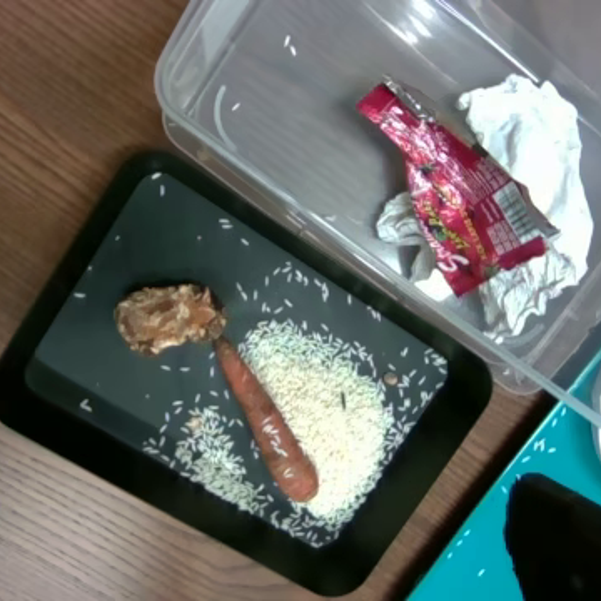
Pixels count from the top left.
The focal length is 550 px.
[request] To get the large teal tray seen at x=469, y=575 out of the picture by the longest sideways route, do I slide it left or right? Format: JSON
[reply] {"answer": "left"}
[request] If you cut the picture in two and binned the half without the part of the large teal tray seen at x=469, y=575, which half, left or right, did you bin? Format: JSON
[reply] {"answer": "left"}
